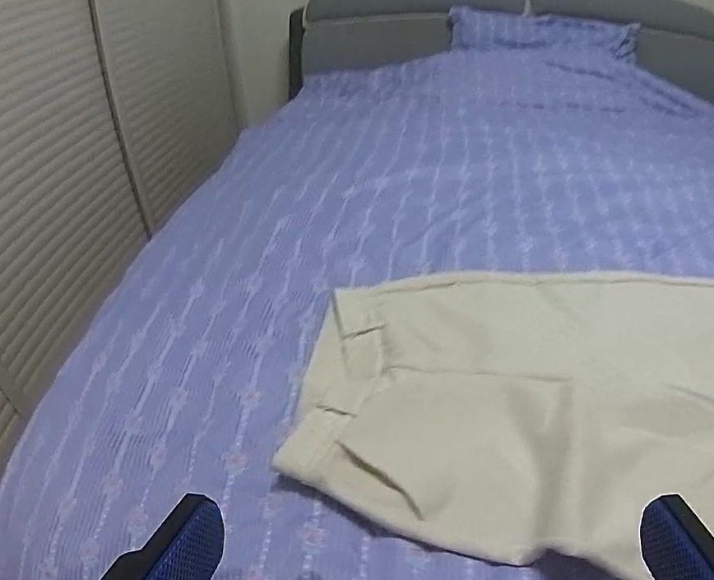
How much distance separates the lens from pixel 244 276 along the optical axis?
2.551 ft

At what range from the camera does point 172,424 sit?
56.2 centimetres

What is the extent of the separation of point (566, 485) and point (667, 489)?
11.3cm

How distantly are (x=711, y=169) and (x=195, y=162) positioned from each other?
1.932 m

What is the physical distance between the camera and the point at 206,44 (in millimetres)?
2066

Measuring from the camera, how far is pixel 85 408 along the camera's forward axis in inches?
23.04

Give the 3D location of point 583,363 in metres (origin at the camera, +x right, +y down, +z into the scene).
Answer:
(0.258, 0.080, 0.532)

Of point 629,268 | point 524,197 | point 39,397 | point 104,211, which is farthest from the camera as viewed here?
point 104,211

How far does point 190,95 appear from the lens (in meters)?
2.007

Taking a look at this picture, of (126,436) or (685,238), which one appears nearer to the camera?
(126,436)

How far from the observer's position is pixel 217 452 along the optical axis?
1.720ft

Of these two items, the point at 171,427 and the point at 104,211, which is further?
the point at 104,211

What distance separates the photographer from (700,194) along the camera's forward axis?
0.859 meters

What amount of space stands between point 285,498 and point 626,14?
205.6 centimetres

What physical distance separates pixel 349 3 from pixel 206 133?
845 millimetres

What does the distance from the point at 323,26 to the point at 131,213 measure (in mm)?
1044

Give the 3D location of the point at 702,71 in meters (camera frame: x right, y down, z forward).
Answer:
(1.317, -0.939, 1.535)

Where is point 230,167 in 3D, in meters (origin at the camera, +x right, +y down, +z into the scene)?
(-0.314, -0.304, 1.197)

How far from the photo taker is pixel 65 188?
1.342 meters

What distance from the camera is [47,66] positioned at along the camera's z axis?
1.175 m

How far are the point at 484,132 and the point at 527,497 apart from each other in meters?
0.970

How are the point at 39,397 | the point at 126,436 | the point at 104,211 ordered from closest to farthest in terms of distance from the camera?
the point at 126,436
the point at 39,397
the point at 104,211

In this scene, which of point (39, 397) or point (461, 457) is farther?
point (39, 397)
